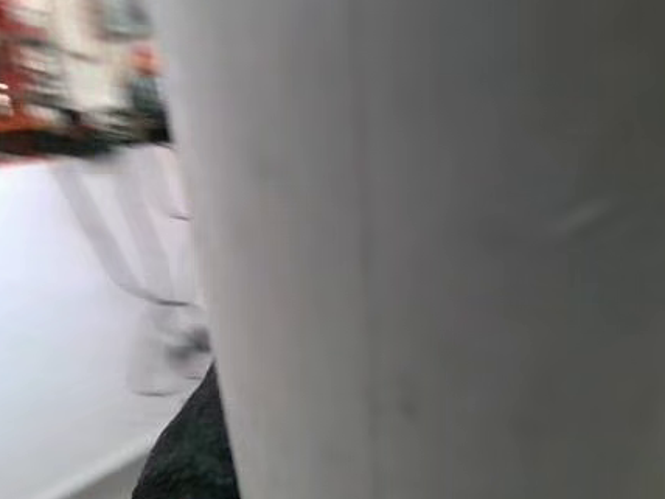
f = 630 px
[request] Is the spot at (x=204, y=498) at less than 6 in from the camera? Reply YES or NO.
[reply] YES
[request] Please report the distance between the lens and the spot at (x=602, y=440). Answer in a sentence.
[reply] The distance between the lens and the spot at (x=602, y=440) is 2.0 in.
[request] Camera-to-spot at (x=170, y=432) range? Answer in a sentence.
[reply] Looking through the camera, the spot at (x=170, y=432) is about 3.0 in away.
